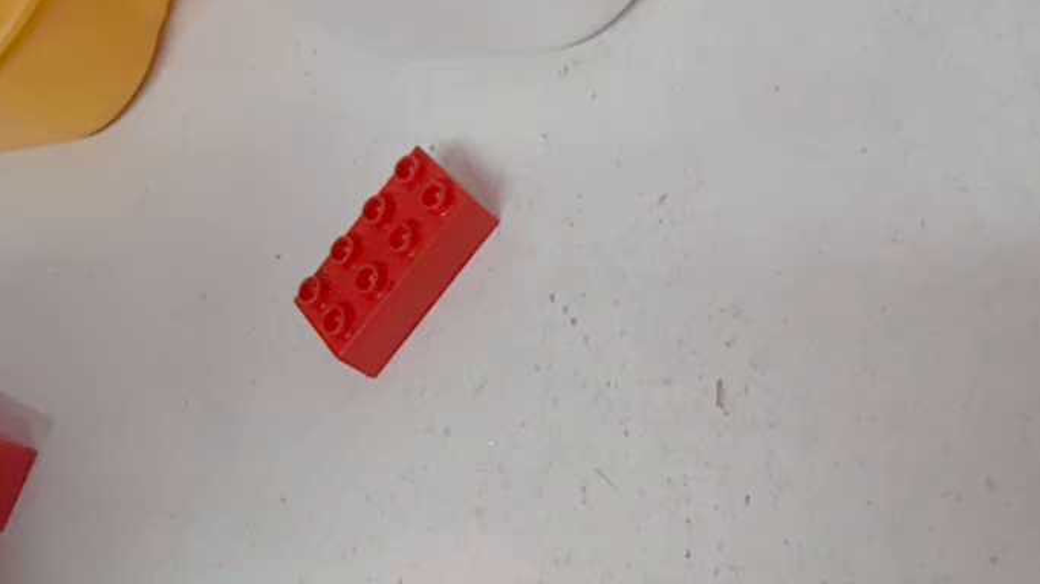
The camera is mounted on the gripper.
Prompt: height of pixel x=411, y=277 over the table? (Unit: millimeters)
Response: ~17 millimetres.

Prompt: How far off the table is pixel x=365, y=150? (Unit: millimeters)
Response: ~0 millimetres.

